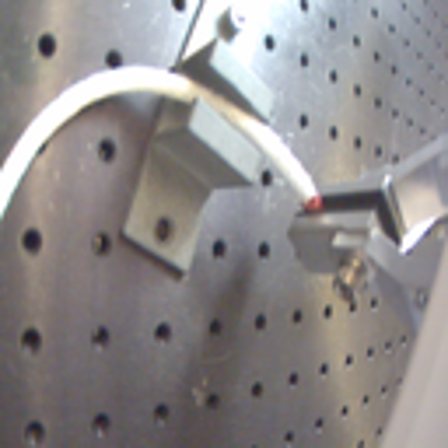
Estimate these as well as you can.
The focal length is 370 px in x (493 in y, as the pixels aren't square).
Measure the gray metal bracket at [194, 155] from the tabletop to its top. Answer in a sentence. In this pose, the height of the gray metal bracket at [194, 155] is 2.9 cm.
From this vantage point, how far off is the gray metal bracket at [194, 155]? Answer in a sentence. The camera is separated from the gray metal bracket at [194, 155] by 12.6 cm.
